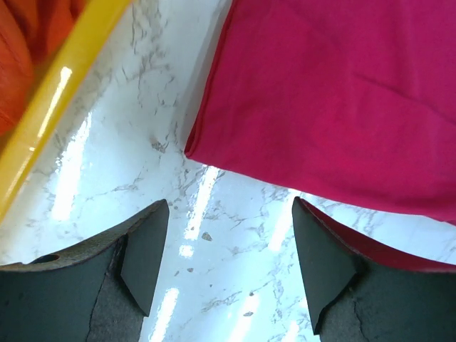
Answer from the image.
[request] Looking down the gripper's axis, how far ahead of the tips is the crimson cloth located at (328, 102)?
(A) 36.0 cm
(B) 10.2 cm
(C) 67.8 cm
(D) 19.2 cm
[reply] (B) 10.2 cm
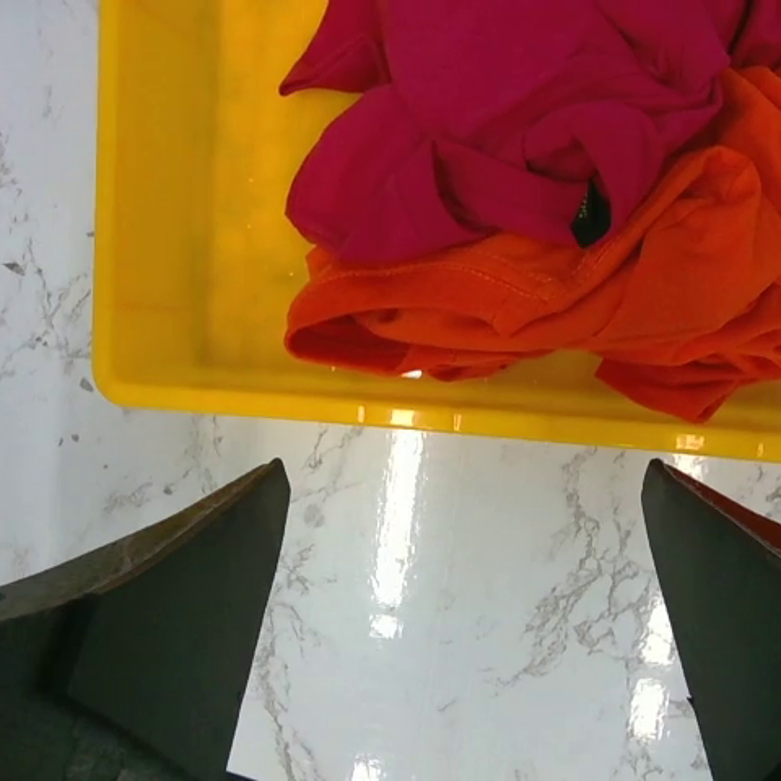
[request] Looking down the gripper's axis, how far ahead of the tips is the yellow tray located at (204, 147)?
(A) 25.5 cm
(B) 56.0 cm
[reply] (A) 25.5 cm
